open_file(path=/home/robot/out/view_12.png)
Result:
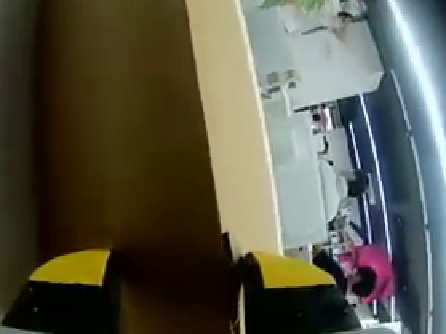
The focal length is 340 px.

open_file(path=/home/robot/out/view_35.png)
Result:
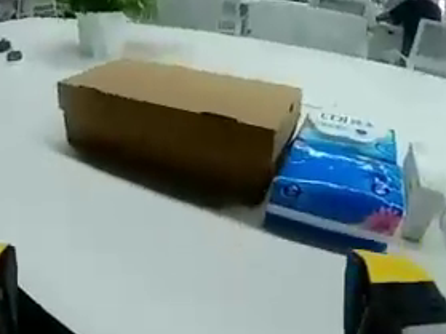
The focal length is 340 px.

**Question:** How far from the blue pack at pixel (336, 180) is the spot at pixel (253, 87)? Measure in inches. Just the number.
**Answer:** 7.2

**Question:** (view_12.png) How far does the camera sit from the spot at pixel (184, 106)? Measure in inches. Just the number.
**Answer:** 4.7

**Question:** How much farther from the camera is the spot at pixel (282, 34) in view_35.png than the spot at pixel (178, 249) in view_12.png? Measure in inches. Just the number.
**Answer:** 46.0

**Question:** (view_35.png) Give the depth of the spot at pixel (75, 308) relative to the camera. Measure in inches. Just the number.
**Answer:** 9.6

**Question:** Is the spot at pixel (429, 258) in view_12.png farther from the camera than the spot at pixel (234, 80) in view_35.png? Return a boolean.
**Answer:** true

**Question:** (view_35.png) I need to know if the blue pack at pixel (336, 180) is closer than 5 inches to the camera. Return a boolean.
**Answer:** false

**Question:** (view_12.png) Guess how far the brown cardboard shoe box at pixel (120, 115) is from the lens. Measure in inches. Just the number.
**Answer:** 5.1

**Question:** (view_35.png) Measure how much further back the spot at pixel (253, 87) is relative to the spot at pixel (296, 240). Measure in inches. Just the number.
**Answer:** 3.6

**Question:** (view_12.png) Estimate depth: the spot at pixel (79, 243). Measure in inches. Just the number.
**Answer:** 5.3

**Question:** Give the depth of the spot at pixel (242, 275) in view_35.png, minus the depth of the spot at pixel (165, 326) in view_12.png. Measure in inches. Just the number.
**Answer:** 7.3

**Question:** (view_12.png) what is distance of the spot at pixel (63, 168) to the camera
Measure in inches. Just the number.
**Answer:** 5.5

